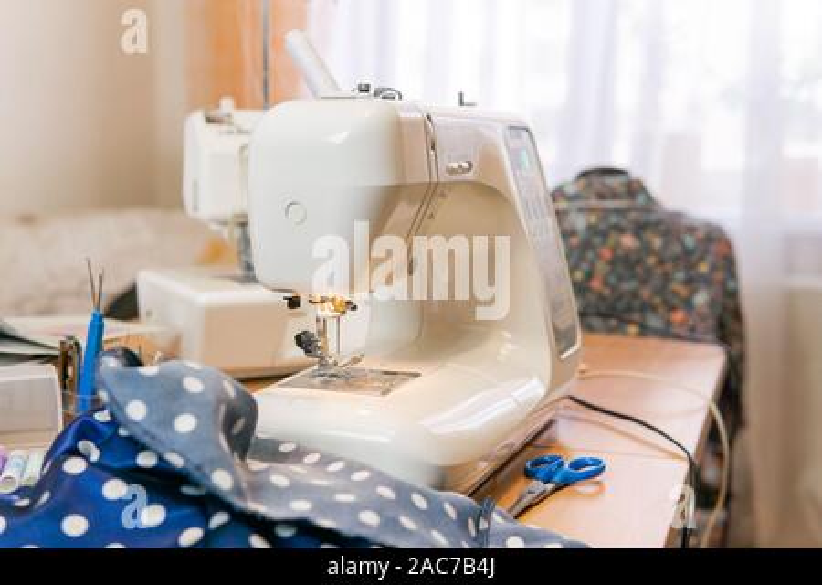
Please work out how wide the blue handled tool at <92, 344> is. [inches] 0.5 inches
Along the viewing direction, how far away is the blue handled scissors in inches? 46.4 inches
Judging from the image, how far is the sewing machine needle plate at <351, 381> from the blue handled tool at <92, 344> in inches? 8.8 inches
